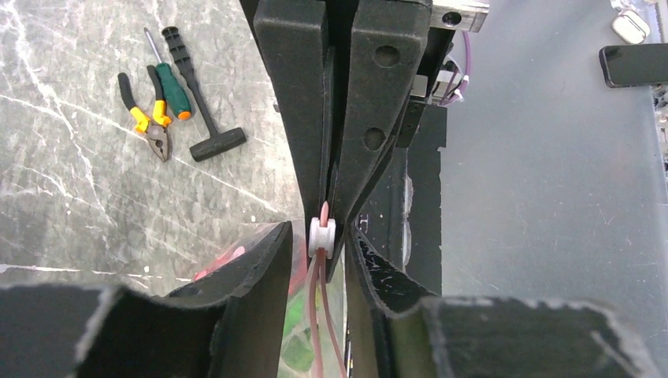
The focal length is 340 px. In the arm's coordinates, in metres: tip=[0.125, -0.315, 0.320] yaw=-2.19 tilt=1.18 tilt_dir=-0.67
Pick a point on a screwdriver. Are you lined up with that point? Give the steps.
Screwdriver: pixel (175, 94)
Going straight down, the gripper lands at: (319, 231)
Gap right in the image ≈ -0.175 m
Gap up in the image ≈ 0.224 m
Image right, in the arm's axes = (cos(yaw), sin(yaw)) = (cos(-2.19), sin(-2.19)) = (-0.580, -0.814)
Image up, in the arm's axes = (-sin(yaw), cos(yaw)) = (0.814, -0.580)
Move = gap right × image right + gap up × image up = -0.175 × (-0.580, -0.814) + 0.224 × (0.814, -0.580) = (0.284, 0.013) m
Target = tip + move = (0.125, -0.315) + (0.284, 0.013) = (0.409, -0.302) m
Length of the move = √(0.284² + 0.013²) = 0.284 m
Lined up (within 0.02 m)? 0.284 ≥ 0.02, so no
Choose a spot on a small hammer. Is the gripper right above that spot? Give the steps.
Small hammer: pixel (221, 142)
Going straight down, the gripper lands at: (319, 231)
Gap right in the image ≈ -0.109 m
Gap up in the image ≈ 0.162 m
Image right, in the arm's axes = (cos(yaw), sin(yaw)) = (cos(-2.19), sin(-2.19)) = (-0.580, -0.814)
Image up, in the arm's axes = (-sin(yaw), cos(yaw)) = (0.814, -0.580)
Move = gap right × image right + gap up × image up = -0.109 × (-0.580, -0.814) + 0.162 × (0.814, -0.580) = (0.195, -0.005) m
Target = tip + move = (0.125, -0.315) + (0.195, -0.005) = (0.320, -0.320) m
Length of the move = √(0.195² + (-0.005)²) = 0.195 m
Lined up (within 0.02 m)? 0.195 ≥ 0.02, so no
